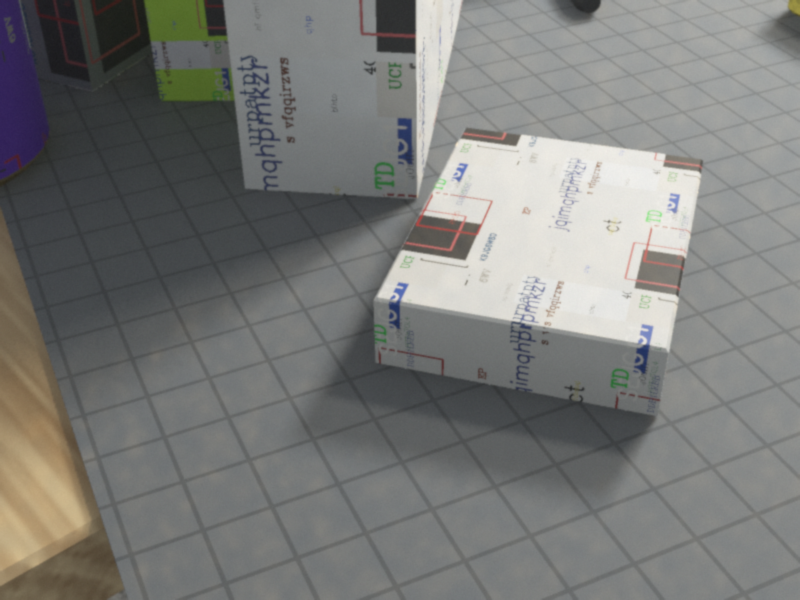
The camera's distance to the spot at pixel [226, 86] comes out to 41 centimeters.
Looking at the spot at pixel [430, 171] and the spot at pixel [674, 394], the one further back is the spot at pixel [430, 171].
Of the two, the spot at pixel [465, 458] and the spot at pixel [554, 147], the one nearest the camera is the spot at pixel [465, 458].
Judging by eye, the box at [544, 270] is 29 centimeters from the camera.
